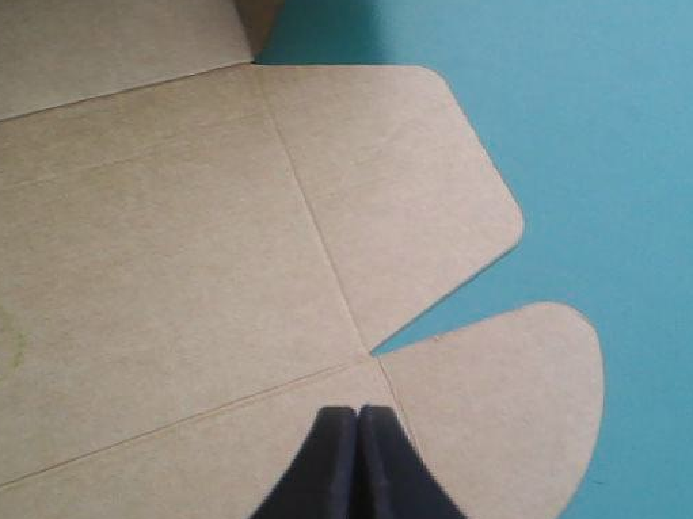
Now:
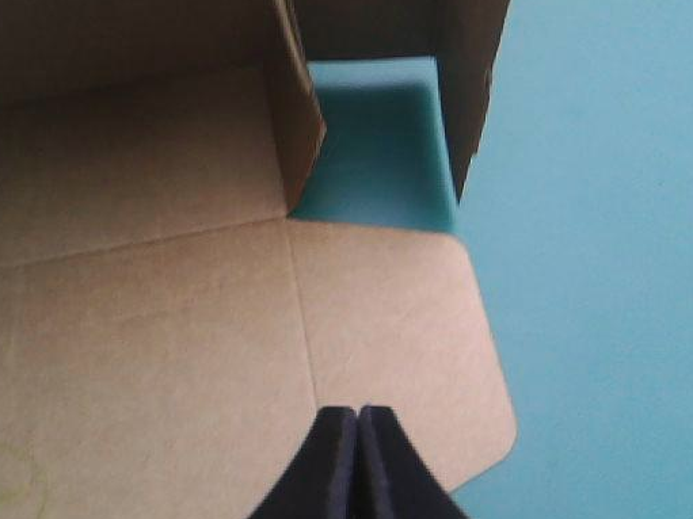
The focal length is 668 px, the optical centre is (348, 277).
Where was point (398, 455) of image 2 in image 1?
on the gripper
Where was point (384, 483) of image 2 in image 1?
on the gripper
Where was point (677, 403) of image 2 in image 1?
out of view
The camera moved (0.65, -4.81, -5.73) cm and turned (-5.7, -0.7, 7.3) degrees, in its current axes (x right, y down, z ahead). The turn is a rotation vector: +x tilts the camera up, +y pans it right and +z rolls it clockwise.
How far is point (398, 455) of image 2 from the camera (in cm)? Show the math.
In image 1: it moves with the camera, so can't triangulate
Depth by eye ~ 9.8 cm
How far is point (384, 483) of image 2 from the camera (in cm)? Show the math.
In image 1: it moves with the camera, so can't triangulate
Depth by eye ~ 9.1 cm
